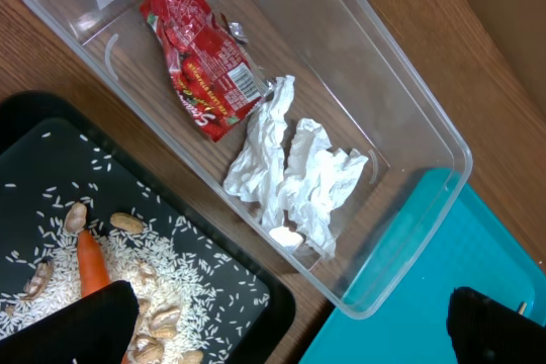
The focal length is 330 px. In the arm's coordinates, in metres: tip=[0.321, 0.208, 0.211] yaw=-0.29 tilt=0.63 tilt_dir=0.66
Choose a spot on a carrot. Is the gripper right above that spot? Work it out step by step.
Carrot: at (95, 279)
Spot straight below the gripper: (196, 229)
Offset right in the picture: about -0.076 m
Offset up in the picture: about -0.033 m
Picture right, in the arm's axes = (cos(yaw), sin(yaw)) = (cos(-0.29), sin(-0.29)) = (0.958, -0.286)
Picture up, in the arm's axes = (-sin(yaw), cos(yaw)) = (0.286, 0.958)
Move = offset right * picture right + offset up * picture up = -0.076 * (0.958, -0.286) + (-0.033) * (0.286, 0.958) = (-0.082, -0.010) m
Goal = tip + move = (0.321, 0.208) + (-0.082, -0.010) = (0.239, 0.198) m
Distance to move = sqrt((-0.082)^2 + (-0.010)^2) = 0.083 m
Lined up (within 0.02 m)? 0.083 >= 0.02, so no
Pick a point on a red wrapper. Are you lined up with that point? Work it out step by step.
Red wrapper: at (212, 76)
Spot straight below the gripper: (196, 229)
Offset right in the picture: about 0.007 m
Offset up in the picture: about 0.133 m
Picture right, in the arm's axes = (cos(yaw), sin(yaw)) = (cos(-0.29), sin(-0.29)) = (0.958, -0.286)
Picture up, in the arm's axes = (-sin(yaw), cos(yaw)) = (0.286, 0.958)
Move = offset right * picture right + offset up * picture up = 0.007 * (0.958, -0.286) + 0.133 * (0.286, 0.958) = (0.045, 0.125) m
Goal = tip + move = (0.321, 0.208) + (0.045, 0.125) = (0.366, 0.333) m
Distance to move = sqrt(0.045^2 + 0.125^2) = 0.133 m
Lined up (within 0.02 m)? 0.133 >= 0.02, so no
